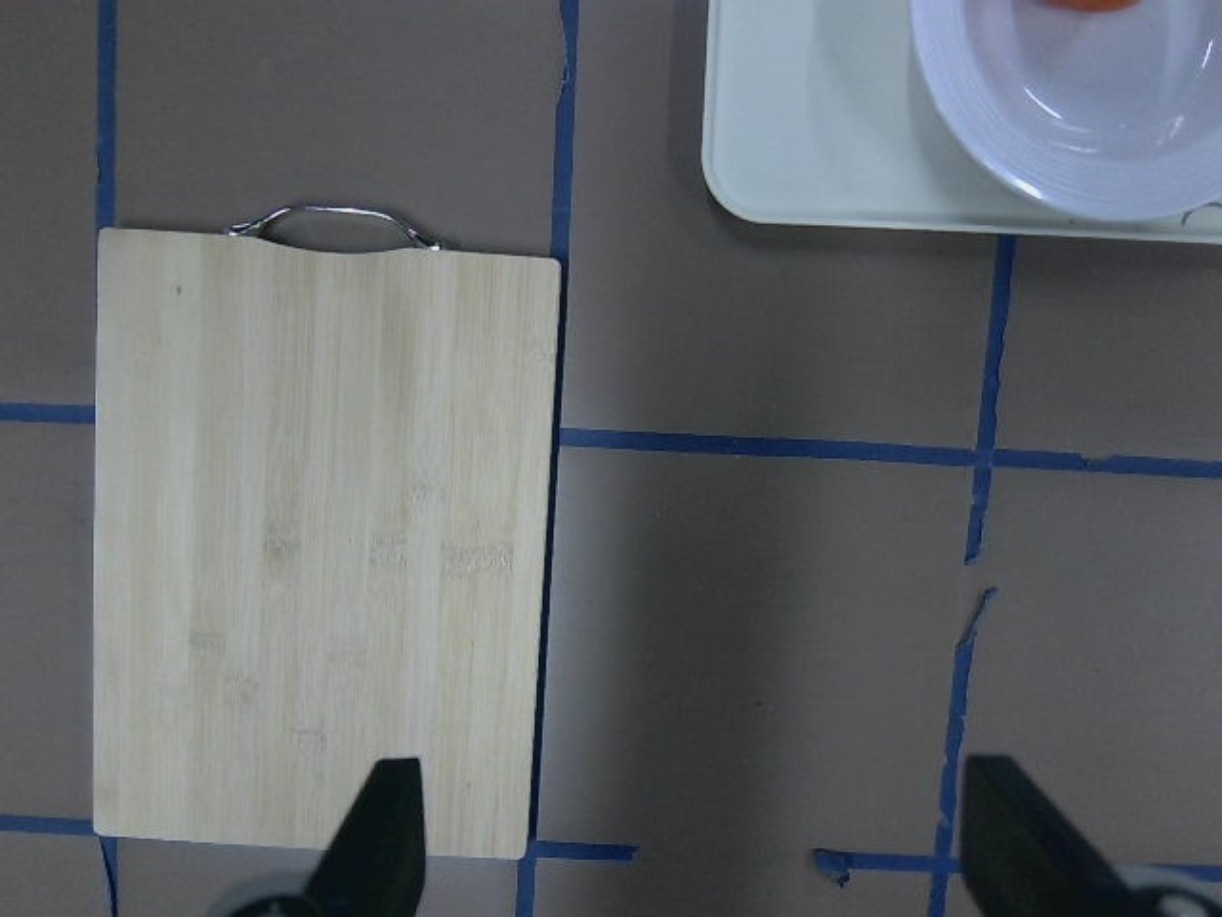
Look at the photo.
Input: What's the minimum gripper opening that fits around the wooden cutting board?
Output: 24.1 cm
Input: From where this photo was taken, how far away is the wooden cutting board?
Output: 47.1 cm
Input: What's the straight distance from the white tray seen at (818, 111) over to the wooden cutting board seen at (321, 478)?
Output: 32.6 cm
